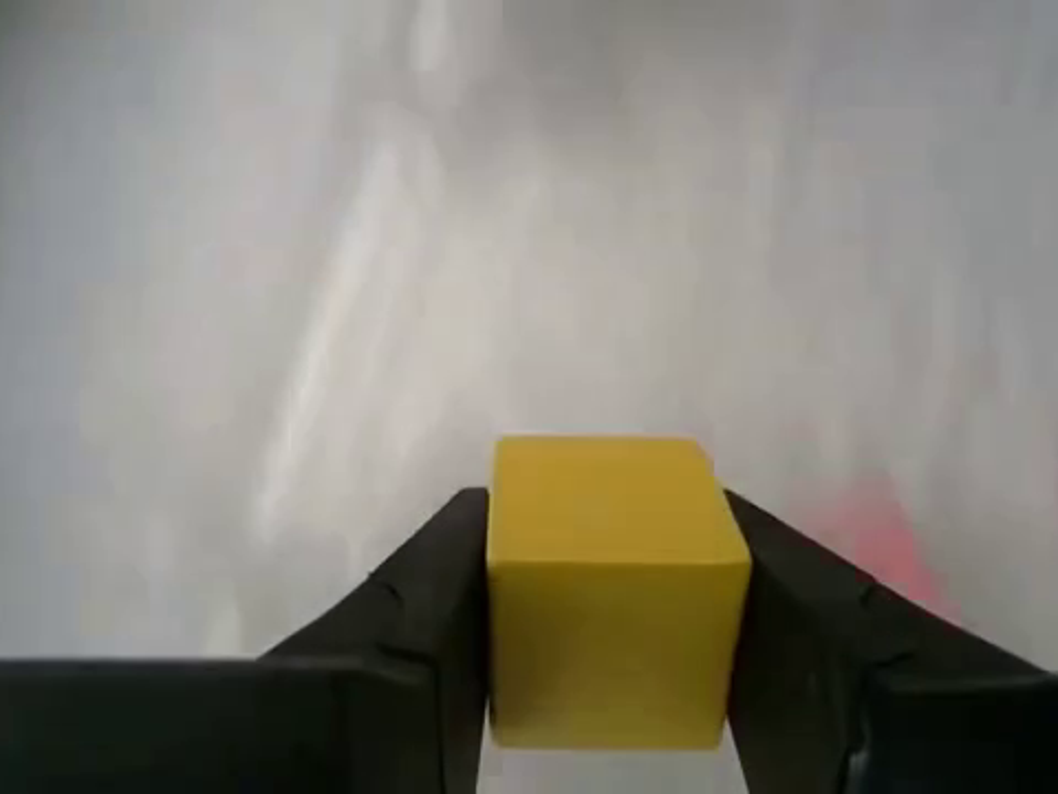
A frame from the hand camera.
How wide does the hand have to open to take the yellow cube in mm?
roughly 29 millimetres

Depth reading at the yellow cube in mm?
roughly 79 millimetres

